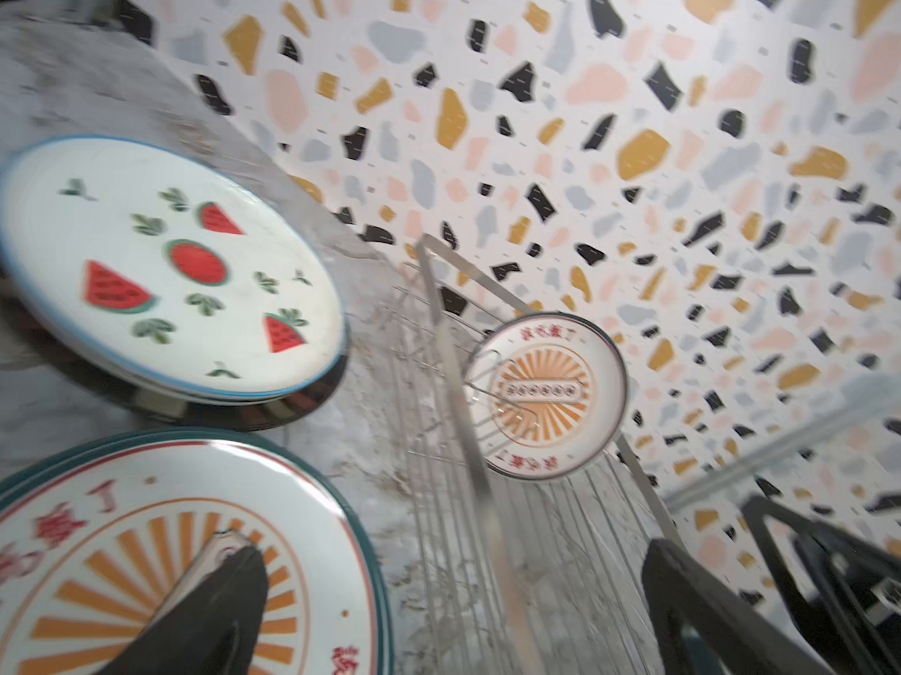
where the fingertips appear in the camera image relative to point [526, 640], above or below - Above
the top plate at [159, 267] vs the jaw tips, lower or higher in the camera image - Higher
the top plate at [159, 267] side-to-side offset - 18.8cm left
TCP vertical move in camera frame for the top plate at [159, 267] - Up
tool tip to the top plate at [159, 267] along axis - 18.7cm
